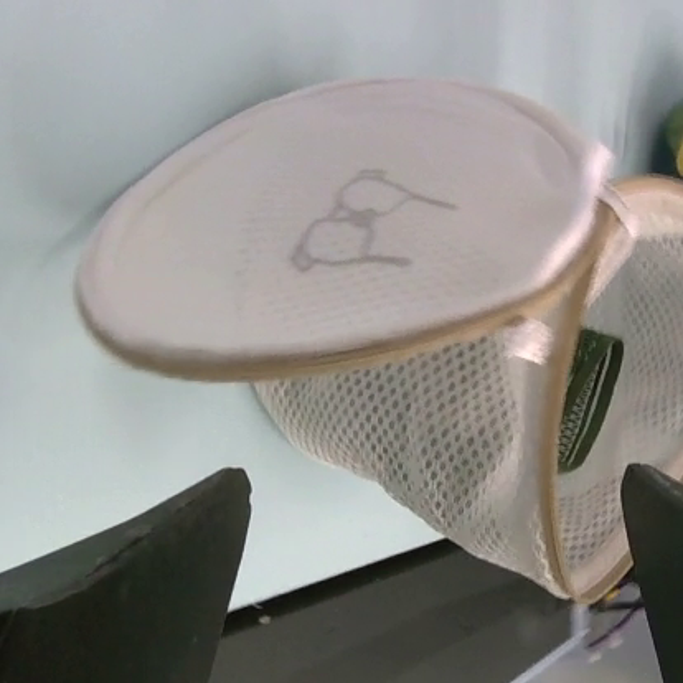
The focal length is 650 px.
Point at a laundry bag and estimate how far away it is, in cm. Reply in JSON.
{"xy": [480, 325], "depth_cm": 15.3}
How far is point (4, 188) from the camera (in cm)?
18.6
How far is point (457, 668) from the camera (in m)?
0.409
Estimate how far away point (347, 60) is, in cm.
27.8
